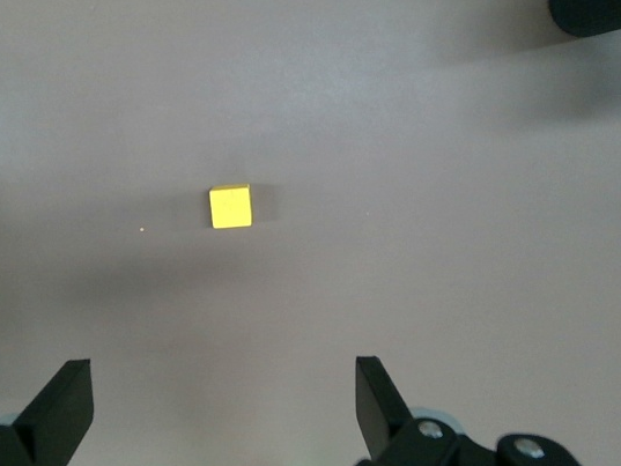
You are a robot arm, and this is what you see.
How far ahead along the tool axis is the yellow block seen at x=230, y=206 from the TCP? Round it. Approximately 40 cm.
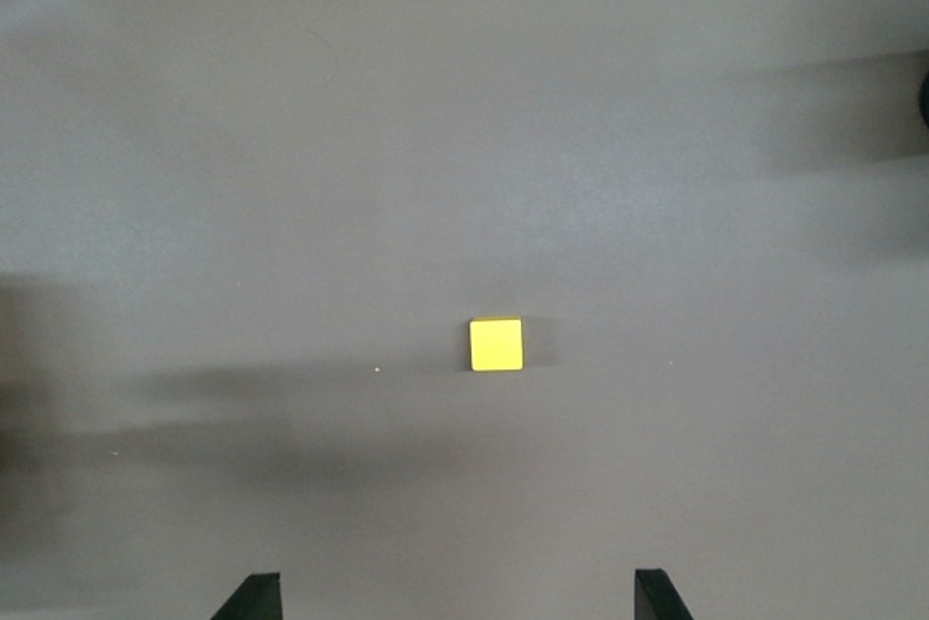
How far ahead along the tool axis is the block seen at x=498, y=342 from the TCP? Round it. Approximately 42 cm.
